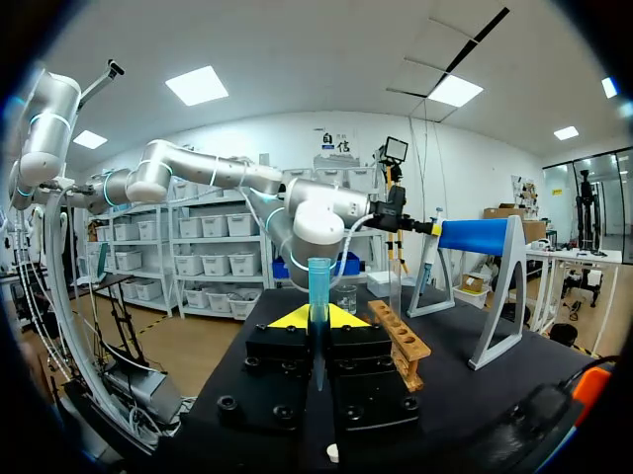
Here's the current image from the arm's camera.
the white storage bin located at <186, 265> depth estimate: 194.3 centimetres
